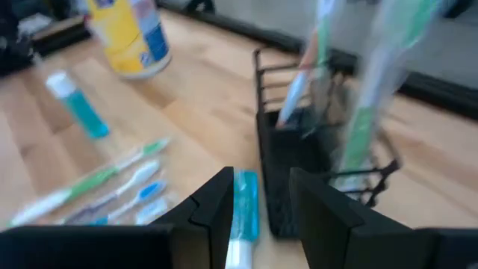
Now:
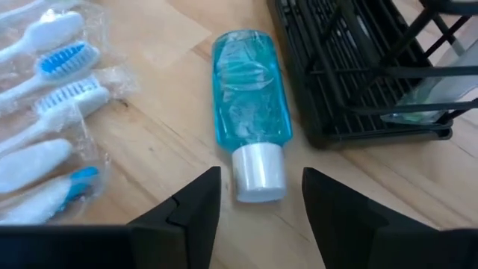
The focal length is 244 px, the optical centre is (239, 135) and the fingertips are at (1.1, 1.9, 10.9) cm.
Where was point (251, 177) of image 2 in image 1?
[231, 260]
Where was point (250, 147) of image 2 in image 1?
[233, 242]
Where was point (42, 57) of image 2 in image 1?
[140, 190]
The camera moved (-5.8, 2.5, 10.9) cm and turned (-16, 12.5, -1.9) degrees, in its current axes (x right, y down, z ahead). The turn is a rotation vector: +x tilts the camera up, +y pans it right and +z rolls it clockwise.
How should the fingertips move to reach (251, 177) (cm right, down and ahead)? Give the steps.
Match in image 1: (231, 260)
Lens distortion: small
With the camera's turn undone = (231, 260) rotated by (16, -12.5, 1.9) degrees = (177, 184)
Shift in x = 177 − 251 = -74 px
Pixels from centre = 177 − 239 = -62 px
Depth = (focal length × move right − pixels from centre × move ahead) ÷ shift = (244 × (-5.8) − (-62) × 10.9) ÷ (-74) = (-1415.2 − (-675.8)) ÷ (-74) = -739.4 ÷ (-74) = 10.0 cm
Right of the camera = (x − centre x) × depth ÷ focal length = (251 − 239) × 10.0 ÷ 244 = 0.5 cm
Down from the camera = (y − centre y) × depth ÷ focal length = (177 − 135) × 10.0 ÷ 244 = 1.7 cm
From the fingertips = (right, down, depth) − fingertips = (0.5, 1.7, 10.0) − (1.1, 1.9, 10.9) = (-0.6, -0.2, -0.9) cm
Between the fingers? yes
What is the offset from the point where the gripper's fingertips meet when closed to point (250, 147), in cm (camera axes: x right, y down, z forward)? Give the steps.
Match in image 1: (233, 242)
Lens distortion: small
With the camera's turn undone = (233, 242) rotated by (16, -12.5, 1.9) degrees = (179, 169)
Shift in x = 179 − 250 = -71 px
Pixels from centre = 179 − 239 = -60 px
Depth = (focal length × move right − pixels from centre × move ahead) ÷ shift = (244 × (-5.8) − (-60) × 10.9) ÷ (-71) = (-1415.2 − (-654)) ÷ (-71) = -761.2 ÷ (-71) = 10.7 cm
Right of the camera = (x − centre x) × depth ÷ focal length = (250 − 239) × 10.7 ÷ 244 = 0.5 cm
Down from the camera = (y − centre y) × depth ÷ focal length = (147 − 135) × 10.7 ÷ 244 = 0.5 cm
From the fingertips = (right, down, depth) − fingertips = (0.5, 0.5, 10.7) − (1.1, 1.9, 10.9) = (-0.6, -1.4, -0.2) cm
Between the fingers? maybe
